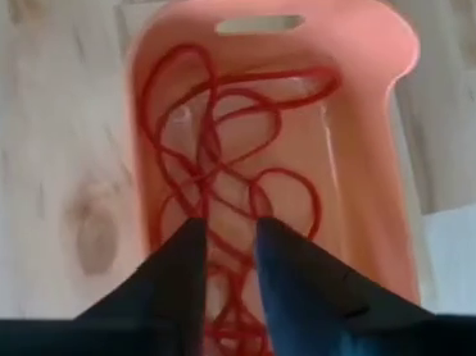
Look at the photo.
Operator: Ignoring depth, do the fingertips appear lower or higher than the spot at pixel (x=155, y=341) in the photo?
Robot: Higher
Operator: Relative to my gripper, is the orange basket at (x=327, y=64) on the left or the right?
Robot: Right
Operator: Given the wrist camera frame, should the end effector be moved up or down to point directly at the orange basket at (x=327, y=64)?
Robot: Up
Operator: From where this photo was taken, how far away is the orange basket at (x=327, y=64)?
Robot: 17.6 centimetres
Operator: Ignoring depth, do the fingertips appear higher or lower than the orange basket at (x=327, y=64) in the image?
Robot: Lower
